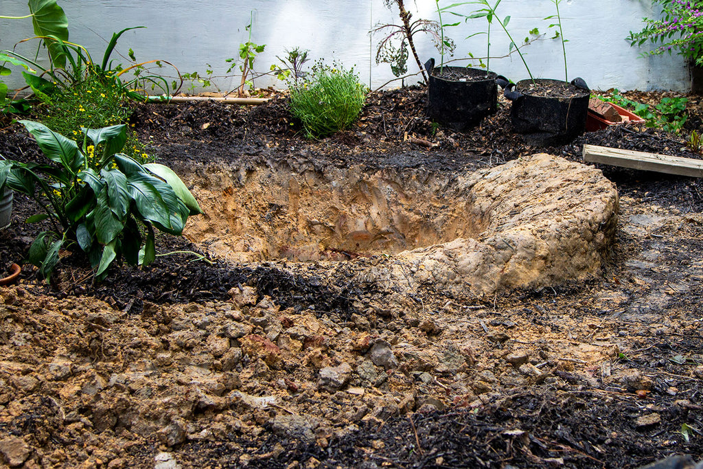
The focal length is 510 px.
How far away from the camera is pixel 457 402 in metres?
2.24

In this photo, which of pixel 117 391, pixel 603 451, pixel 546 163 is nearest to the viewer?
pixel 603 451

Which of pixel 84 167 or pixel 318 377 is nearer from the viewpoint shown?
pixel 318 377

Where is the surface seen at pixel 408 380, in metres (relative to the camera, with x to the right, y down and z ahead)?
(0.28, 0.70, 2.46)

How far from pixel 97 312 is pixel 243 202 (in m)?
2.08

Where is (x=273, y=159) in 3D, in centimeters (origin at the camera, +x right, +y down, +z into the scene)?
(-75, -72, 493)

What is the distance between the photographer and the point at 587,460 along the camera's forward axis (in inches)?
69.9

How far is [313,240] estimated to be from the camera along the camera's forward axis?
16.3 ft

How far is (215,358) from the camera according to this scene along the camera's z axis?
253 centimetres

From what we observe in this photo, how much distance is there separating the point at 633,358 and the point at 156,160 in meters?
3.99

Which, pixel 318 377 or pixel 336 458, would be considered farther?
pixel 318 377

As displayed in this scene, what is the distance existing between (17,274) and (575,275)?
140 inches

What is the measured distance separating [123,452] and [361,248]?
10.8 feet

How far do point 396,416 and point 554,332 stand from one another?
45.6 inches

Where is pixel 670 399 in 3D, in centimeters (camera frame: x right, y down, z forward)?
(133, 69, 214)

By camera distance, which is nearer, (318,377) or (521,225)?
(318,377)

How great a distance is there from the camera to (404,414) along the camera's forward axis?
2227 mm

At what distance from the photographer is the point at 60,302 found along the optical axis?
2934 millimetres

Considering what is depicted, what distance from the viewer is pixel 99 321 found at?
8.91ft

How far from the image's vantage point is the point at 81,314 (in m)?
2.82

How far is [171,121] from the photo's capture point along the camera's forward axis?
5.53 metres

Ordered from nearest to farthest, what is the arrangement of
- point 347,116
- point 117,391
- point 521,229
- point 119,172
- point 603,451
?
point 603,451 → point 117,391 → point 119,172 → point 521,229 → point 347,116

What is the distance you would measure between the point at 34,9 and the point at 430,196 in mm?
4229
